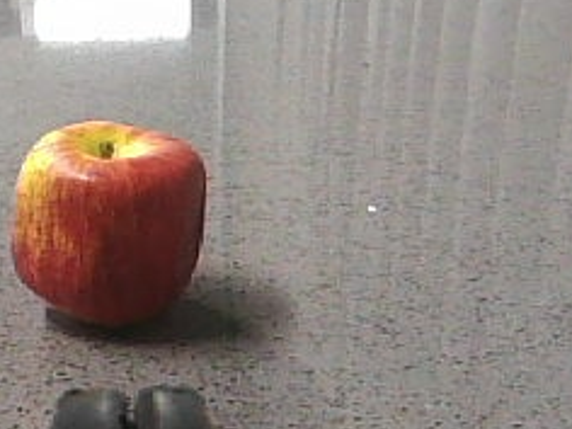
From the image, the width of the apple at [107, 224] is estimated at 6.8 centimetres.
